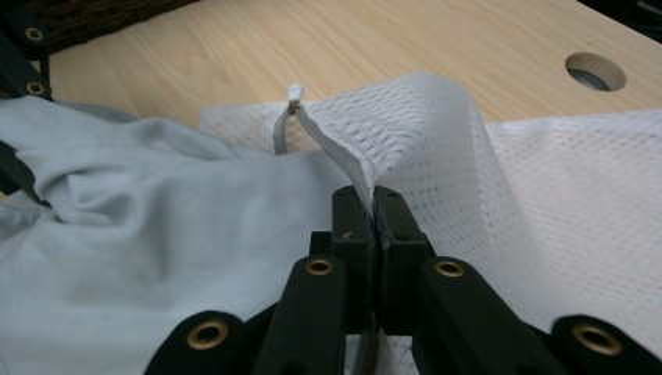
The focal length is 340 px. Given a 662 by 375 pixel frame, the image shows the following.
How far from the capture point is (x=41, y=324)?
0.495 feet

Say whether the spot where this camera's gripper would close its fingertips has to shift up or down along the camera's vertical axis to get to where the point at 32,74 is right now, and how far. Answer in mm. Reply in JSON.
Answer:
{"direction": "up", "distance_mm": 53}

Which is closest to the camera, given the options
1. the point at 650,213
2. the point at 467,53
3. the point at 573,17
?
the point at 650,213

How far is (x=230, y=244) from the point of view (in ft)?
0.592

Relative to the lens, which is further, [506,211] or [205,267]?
[506,211]

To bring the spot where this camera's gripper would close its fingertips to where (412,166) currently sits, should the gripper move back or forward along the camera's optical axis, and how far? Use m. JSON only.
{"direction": "forward", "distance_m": 0.043}

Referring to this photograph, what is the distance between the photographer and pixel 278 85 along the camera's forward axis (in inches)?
10.76

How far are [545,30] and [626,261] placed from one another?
0.227 m

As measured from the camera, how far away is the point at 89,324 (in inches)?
6.24

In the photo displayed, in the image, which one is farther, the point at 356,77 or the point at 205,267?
the point at 356,77

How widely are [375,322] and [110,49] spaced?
1.088 feet

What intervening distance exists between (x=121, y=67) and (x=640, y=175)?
402mm

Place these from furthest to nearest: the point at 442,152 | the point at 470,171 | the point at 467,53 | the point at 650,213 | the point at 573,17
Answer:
1. the point at 573,17
2. the point at 467,53
3. the point at 650,213
4. the point at 470,171
5. the point at 442,152

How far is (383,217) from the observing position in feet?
0.287

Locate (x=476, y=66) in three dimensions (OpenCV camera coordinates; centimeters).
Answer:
(12.6, -10.4, 29.2)

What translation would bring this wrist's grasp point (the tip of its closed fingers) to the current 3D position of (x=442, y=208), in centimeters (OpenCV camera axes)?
(4.8, 0.4, 5.9)

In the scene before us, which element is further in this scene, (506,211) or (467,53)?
(467,53)

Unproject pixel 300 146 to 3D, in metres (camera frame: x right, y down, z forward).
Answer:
(-0.020, -0.028, 0.229)

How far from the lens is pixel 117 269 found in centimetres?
16.2

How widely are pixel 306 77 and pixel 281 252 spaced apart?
0.158 m

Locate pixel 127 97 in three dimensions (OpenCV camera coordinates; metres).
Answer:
(-0.159, -0.070, 0.264)

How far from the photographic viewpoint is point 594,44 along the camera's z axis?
1.023 feet

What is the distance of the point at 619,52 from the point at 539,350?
37.6 centimetres

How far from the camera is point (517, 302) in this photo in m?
0.186

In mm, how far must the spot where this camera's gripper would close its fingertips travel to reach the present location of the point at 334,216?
25

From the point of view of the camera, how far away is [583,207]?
226 mm

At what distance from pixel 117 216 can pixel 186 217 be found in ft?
0.100
